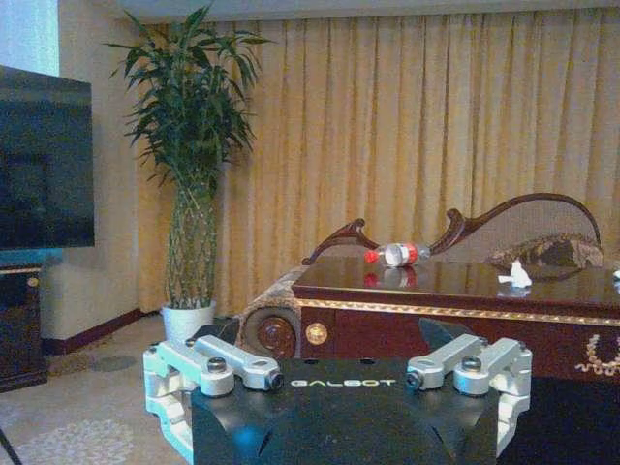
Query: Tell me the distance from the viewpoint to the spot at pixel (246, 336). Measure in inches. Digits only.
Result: 59.2
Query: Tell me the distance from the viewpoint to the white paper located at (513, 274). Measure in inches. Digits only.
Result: 31.7
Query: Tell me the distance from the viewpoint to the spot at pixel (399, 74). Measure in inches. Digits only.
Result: 108.3
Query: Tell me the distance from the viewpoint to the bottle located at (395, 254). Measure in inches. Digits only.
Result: 40.0
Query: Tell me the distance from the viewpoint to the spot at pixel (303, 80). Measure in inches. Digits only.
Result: 112.3
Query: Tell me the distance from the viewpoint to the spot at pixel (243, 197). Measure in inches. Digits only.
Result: 117.0
